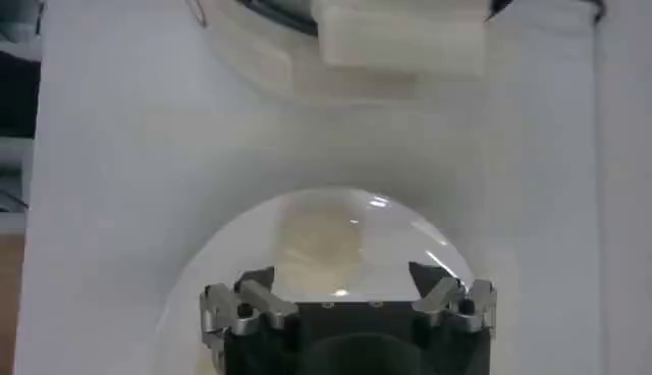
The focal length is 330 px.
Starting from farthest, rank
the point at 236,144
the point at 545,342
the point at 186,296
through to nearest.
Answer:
the point at 545,342 → the point at 236,144 → the point at 186,296

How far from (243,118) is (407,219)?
18.9cm

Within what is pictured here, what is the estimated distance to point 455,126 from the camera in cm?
36.3

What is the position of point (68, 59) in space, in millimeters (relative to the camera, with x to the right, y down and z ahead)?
(-246, -126, 311)

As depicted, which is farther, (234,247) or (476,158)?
(476,158)

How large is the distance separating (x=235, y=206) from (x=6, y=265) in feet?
3.23

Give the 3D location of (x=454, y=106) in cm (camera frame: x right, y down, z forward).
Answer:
(13.8, -9.4, 36.5)

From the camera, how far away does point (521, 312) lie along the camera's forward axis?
357mm

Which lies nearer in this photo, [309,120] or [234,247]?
[234,247]

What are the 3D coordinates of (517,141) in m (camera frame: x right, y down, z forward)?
(0.214, -0.058, 0.373)

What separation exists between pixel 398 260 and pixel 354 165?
0.344ft

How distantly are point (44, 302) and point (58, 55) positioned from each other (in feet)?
0.75

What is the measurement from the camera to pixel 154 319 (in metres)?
0.30

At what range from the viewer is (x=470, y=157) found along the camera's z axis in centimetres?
36.2

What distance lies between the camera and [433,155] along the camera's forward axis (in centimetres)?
35.6

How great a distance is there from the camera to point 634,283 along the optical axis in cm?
34.8

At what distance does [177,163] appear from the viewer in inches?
12.47

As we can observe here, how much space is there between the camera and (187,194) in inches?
12.42

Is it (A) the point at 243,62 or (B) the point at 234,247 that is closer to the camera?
(B) the point at 234,247

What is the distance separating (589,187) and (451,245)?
20.0 cm

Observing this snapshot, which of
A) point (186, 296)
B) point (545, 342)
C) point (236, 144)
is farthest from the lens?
point (545, 342)

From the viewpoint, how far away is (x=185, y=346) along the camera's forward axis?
0.29 meters

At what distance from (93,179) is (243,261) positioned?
0.16 meters
